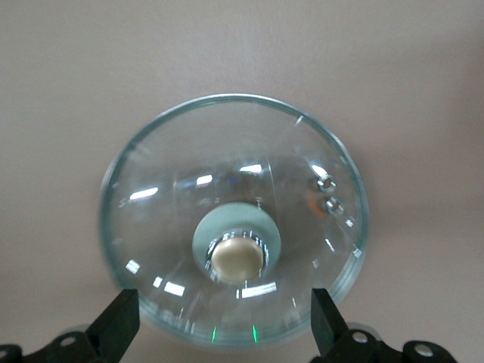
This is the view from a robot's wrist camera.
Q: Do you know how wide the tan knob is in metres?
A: 0.036
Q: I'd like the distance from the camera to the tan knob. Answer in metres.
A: 0.206
